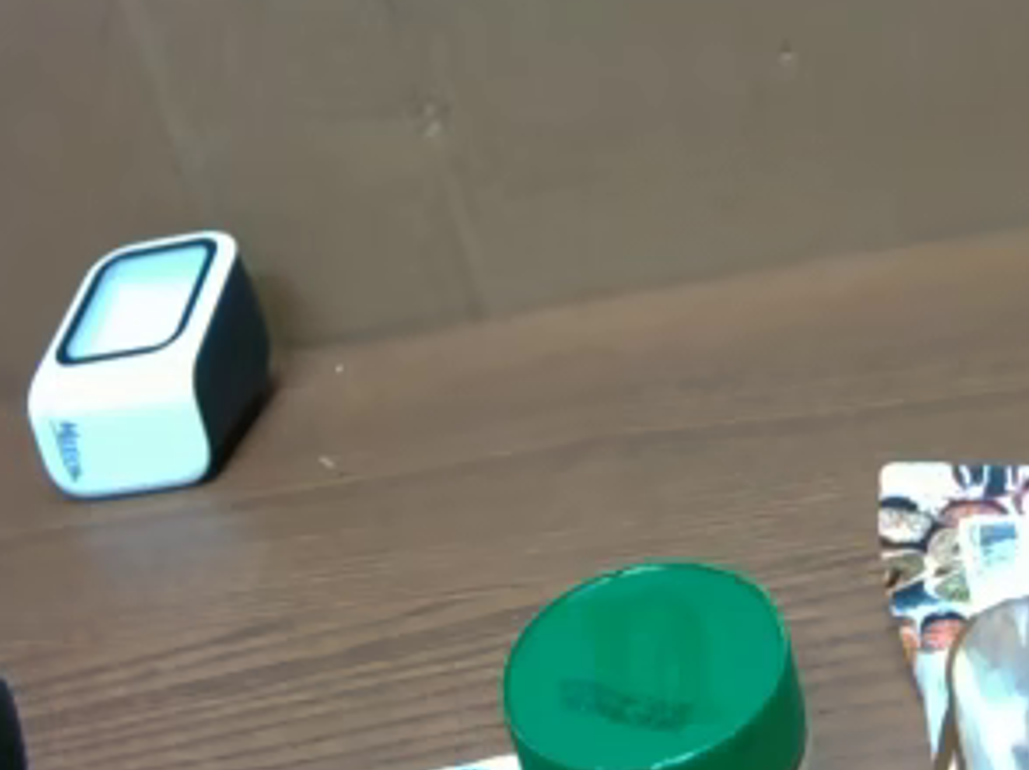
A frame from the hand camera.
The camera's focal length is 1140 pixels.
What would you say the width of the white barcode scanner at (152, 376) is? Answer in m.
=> 0.113 meters
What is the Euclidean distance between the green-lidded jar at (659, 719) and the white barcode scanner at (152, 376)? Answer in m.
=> 0.378 meters
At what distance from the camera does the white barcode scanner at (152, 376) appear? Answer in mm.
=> 531 millimeters
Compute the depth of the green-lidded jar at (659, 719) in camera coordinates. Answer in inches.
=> 9.2 inches
